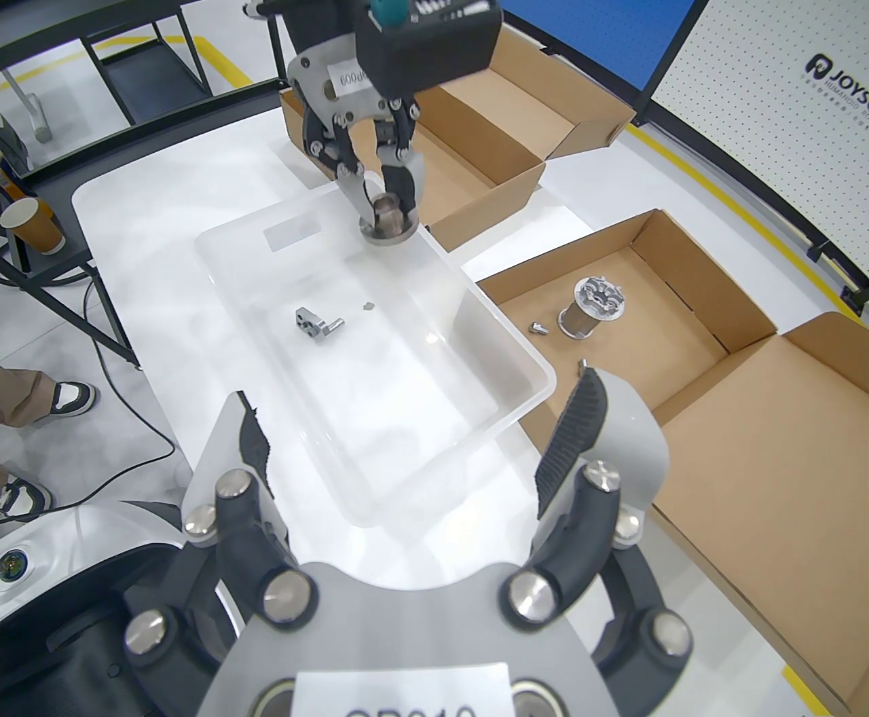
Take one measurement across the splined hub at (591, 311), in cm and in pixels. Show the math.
True size ≈ 7.5 cm
Endpoints: (575, 339), (609, 281)
Size in pixels = sqrt((609 - 575)^2 + (339 - 281)^2) = 67 px
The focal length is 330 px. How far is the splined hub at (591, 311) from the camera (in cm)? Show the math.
Distance = focal length * true size / size in pixels = 330 * 7.5 / 67 = 36.9 cm
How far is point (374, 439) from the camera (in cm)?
32.9
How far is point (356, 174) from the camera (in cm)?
25.4
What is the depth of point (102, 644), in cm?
48.1
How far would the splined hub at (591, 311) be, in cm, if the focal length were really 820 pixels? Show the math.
Distance = focal length * true size / size in pixels = 820 * 7.5 / 67 = 91.8 cm
